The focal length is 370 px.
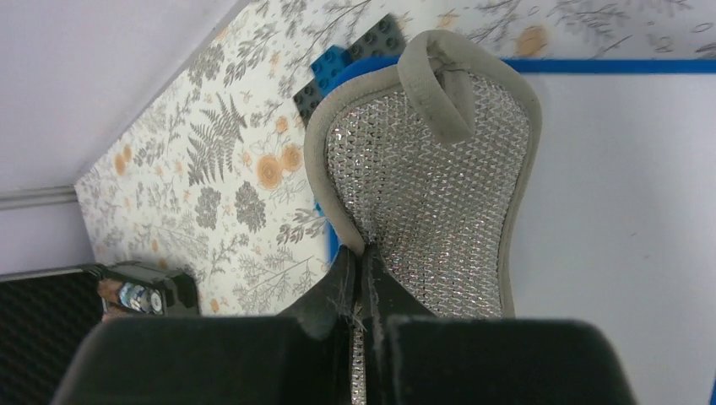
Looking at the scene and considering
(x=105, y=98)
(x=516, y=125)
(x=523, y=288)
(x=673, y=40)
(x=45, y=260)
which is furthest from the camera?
(x=45, y=260)

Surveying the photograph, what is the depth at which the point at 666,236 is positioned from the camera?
8.76 inches

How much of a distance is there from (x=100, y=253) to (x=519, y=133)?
0.864 metres

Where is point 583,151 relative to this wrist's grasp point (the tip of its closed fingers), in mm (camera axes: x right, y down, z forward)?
(148, -55, 91)

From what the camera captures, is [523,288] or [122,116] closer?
[523,288]

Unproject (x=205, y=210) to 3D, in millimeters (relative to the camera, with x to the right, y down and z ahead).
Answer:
(-216, 5, 505)

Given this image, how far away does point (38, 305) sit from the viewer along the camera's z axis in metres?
0.603

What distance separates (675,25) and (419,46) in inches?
7.19

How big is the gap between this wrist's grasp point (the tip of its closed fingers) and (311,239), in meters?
0.252

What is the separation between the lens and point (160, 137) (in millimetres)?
545

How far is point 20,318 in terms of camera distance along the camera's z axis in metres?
0.598

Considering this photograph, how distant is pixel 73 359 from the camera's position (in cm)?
62.5

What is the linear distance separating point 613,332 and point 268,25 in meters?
0.412

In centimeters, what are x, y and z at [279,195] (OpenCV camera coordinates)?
(-9.3, -1.3, 41.5)

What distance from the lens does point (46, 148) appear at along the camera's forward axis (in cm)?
60.0

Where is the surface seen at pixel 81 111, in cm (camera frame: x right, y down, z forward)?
(-41.3, -14.0, 53.2)

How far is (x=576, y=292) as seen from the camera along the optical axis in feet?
0.838

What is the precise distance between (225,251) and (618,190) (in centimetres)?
44.2

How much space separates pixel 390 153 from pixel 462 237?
0.161 ft

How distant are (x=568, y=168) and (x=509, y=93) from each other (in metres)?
0.136

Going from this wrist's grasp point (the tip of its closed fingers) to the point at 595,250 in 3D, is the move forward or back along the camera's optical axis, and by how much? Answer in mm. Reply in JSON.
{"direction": "forward", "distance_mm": 96}

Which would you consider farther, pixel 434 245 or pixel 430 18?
pixel 430 18

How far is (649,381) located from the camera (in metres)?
0.239

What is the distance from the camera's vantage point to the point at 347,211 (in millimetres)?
137

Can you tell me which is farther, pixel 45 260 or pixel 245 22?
pixel 45 260

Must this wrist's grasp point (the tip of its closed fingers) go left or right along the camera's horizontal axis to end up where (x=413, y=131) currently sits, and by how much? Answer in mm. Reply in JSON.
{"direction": "right", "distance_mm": 20}

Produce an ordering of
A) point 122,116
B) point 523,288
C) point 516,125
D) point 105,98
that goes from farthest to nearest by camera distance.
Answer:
point 122,116 > point 105,98 > point 523,288 > point 516,125
